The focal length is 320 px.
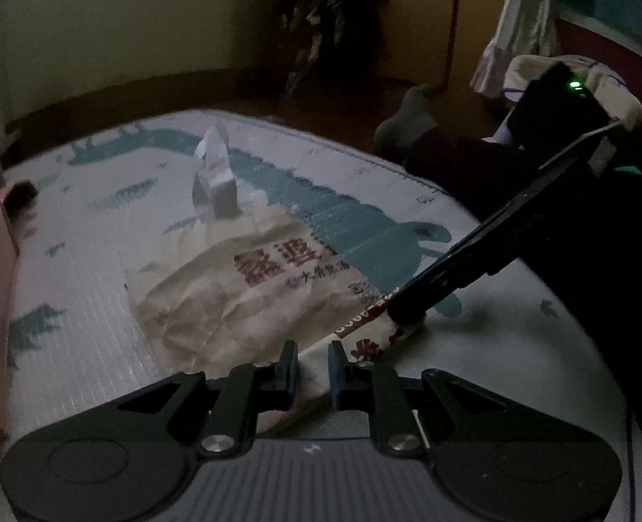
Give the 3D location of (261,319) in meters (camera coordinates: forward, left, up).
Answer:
(0.189, 0.036, -0.035)

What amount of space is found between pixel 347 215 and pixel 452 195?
0.573ft

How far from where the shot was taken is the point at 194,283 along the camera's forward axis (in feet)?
0.646

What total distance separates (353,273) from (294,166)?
0.806ft

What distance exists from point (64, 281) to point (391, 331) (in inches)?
10.62

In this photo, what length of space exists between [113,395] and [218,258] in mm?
120

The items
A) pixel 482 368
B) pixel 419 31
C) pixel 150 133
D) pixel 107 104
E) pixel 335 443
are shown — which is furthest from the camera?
pixel 107 104

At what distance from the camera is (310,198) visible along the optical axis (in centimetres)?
35.3

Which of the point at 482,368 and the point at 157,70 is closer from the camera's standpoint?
the point at 482,368

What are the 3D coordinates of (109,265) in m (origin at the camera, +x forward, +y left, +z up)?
(0.234, 0.185, -0.002)

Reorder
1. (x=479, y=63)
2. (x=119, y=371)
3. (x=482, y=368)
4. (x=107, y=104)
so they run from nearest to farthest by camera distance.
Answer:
(x=119, y=371) < (x=482, y=368) < (x=479, y=63) < (x=107, y=104)

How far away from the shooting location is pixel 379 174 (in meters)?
0.435

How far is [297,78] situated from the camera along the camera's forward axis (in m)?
1.189

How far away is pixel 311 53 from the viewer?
1114mm

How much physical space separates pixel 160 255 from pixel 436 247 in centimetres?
24.5

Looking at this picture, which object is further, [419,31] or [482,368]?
[419,31]

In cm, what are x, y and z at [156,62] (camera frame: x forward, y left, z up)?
(116.2, 78.1, 97.1)

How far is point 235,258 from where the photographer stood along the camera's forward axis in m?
0.224

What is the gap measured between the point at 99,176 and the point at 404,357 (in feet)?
1.599

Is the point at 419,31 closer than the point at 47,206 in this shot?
No

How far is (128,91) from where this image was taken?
1122 mm

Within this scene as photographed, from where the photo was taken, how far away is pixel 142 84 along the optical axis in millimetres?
1157

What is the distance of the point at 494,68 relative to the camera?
0.676 m
